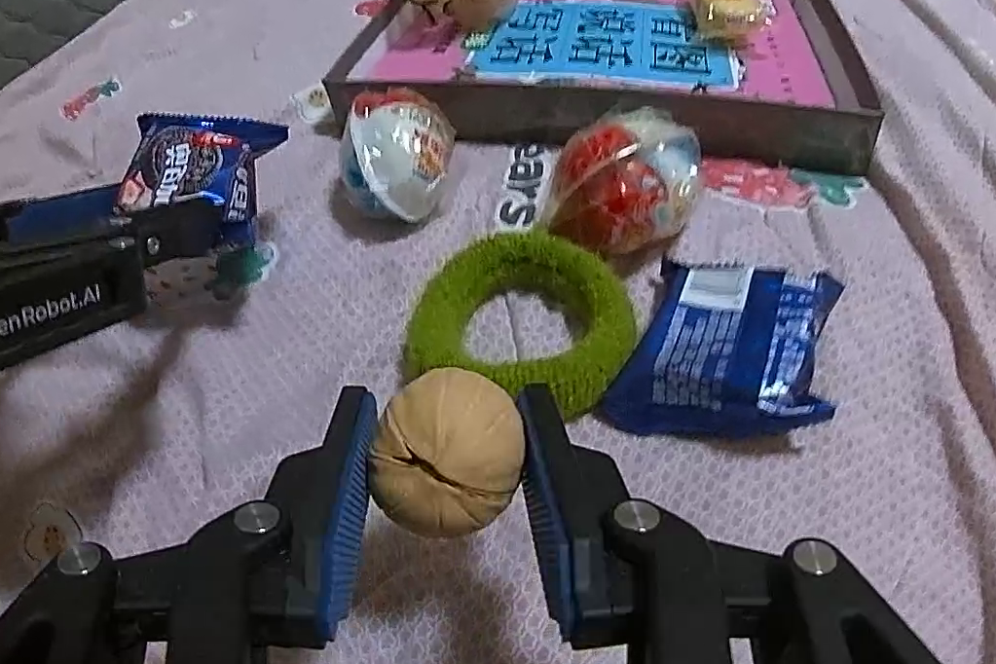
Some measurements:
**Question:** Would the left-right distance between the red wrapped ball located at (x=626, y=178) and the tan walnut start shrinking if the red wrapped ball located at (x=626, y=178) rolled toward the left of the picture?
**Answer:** Yes.

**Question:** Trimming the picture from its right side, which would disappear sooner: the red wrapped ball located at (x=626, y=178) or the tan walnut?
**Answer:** The red wrapped ball.

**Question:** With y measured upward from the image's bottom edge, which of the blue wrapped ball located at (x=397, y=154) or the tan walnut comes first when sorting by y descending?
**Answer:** The blue wrapped ball.

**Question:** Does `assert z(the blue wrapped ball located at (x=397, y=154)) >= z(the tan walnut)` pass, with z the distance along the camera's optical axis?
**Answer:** Yes.

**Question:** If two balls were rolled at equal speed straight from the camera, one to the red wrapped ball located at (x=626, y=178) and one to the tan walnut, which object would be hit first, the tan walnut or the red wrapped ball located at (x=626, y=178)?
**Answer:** The tan walnut.

